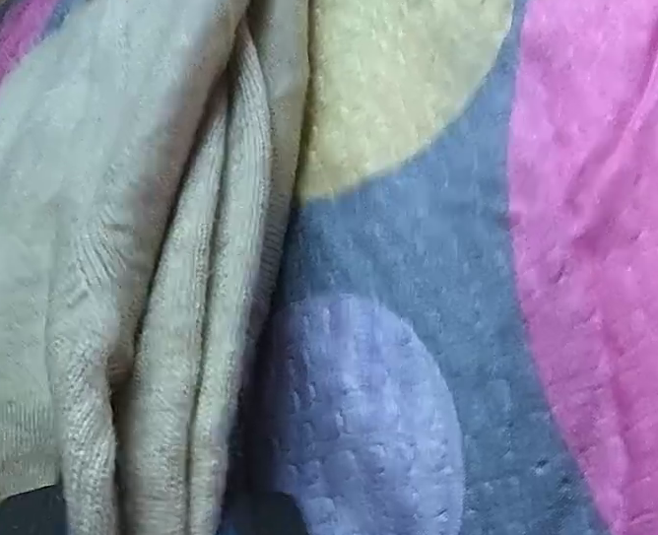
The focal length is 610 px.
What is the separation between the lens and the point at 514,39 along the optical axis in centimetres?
12.1

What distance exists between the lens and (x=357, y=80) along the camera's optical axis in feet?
0.50

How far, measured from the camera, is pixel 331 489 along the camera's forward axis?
0.11m

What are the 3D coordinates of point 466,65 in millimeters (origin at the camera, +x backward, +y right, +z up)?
(-128, 32, 44)

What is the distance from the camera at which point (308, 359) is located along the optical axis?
12.5 cm

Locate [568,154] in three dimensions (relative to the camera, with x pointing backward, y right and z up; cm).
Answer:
(-10.2, 4.4, 2.0)

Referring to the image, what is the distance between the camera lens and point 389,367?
0.11 metres

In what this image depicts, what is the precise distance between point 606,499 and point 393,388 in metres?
0.04

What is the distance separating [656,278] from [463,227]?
0.04 meters

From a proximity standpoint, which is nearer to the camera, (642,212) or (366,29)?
(642,212)

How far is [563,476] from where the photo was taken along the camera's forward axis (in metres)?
0.08

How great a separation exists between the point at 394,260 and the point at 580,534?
0.212 ft

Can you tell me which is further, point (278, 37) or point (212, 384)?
point (278, 37)

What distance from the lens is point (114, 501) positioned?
0.09 metres

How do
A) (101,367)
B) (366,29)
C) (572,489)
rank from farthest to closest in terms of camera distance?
(366,29)
(101,367)
(572,489)

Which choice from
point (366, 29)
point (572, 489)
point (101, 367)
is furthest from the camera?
point (366, 29)

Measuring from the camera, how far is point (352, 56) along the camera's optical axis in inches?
6.14

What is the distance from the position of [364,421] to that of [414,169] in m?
0.05

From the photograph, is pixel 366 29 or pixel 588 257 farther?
pixel 366 29

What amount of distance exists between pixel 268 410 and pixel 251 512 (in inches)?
1.36

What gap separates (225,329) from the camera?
117 millimetres

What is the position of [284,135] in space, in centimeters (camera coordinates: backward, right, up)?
(-14.5, -1.0, 3.2)

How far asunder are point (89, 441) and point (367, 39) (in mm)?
120
